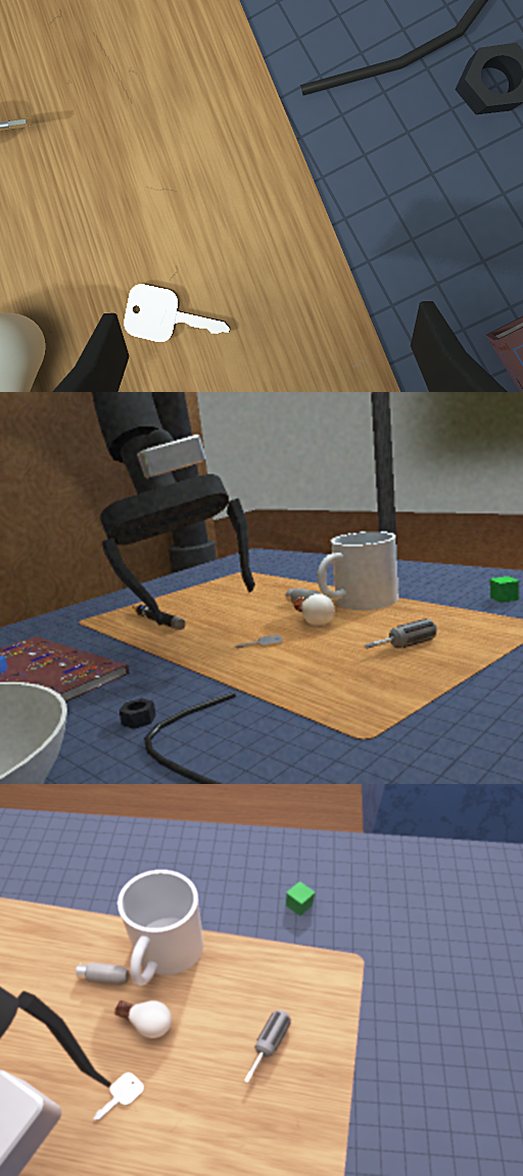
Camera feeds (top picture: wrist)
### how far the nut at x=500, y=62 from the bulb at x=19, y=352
0.247 m

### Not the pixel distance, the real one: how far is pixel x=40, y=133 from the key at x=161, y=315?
0.116 m

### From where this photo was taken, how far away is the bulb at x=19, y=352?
0.180 m

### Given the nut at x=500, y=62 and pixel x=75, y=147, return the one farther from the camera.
pixel x=75, y=147

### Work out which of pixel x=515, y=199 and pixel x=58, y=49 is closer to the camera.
pixel x=515, y=199

